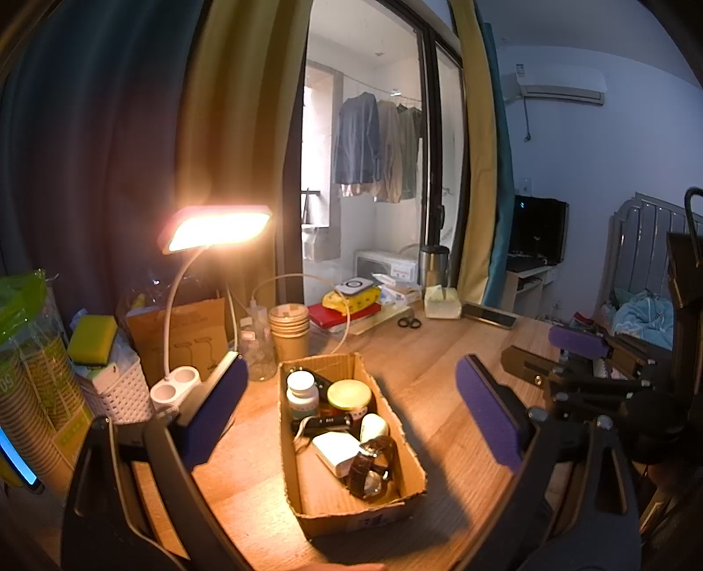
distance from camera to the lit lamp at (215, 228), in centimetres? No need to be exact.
22
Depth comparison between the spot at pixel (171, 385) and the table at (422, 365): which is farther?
table at (422, 365)
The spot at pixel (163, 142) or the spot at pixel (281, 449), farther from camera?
spot at pixel (163, 142)
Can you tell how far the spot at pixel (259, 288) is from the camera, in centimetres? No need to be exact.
58
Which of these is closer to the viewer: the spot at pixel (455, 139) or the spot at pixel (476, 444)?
spot at pixel (476, 444)
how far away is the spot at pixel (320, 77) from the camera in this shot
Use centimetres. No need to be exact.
80
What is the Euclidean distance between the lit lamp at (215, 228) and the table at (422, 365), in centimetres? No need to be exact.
43
